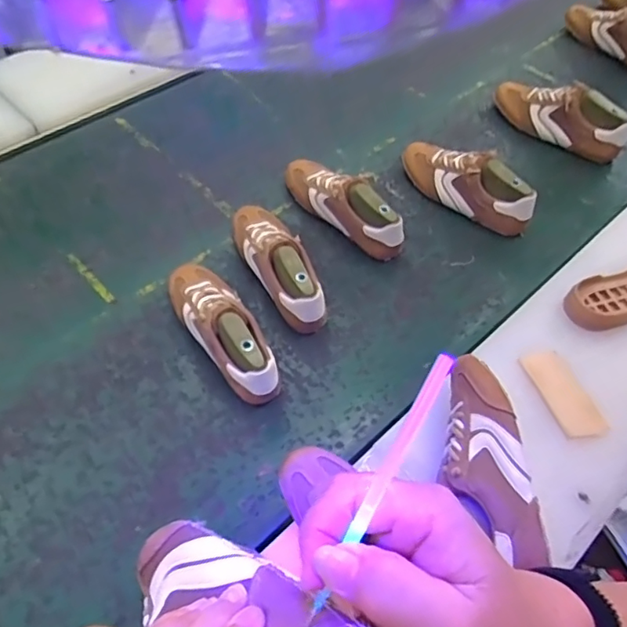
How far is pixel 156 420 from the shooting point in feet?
2.348

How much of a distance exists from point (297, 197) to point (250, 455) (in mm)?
494

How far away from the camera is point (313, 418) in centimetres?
72.0

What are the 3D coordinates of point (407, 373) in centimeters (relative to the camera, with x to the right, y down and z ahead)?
(13.7, 8.8, 77.3)

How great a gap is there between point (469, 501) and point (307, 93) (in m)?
0.915

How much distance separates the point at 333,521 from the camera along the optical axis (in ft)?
0.682

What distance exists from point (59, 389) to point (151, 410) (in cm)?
13.4

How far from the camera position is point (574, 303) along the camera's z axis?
77.0cm

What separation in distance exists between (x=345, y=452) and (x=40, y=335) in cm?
47.1

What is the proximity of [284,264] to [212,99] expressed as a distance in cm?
56.4

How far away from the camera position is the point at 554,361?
0.707 m

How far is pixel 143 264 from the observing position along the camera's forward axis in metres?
0.890

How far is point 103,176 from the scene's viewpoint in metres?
1.008

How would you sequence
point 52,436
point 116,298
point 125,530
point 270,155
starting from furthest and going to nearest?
point 270,155 → point 116,298 → point 52,436 → point 125,530

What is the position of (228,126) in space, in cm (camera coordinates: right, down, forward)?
(-17.4, -38.1, 112.8)

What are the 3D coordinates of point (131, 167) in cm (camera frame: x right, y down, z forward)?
(-34.4, -27.4, 103.4)

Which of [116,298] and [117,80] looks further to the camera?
[117,80]

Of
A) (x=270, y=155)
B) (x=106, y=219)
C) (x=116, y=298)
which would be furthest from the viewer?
(x=270, y=155)

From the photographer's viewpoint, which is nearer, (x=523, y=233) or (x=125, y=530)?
(x=125, y=530)

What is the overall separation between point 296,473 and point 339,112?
812 mm

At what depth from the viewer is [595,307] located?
0.777 metres

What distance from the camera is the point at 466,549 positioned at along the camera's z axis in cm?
20.4

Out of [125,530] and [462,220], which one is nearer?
[125,530]
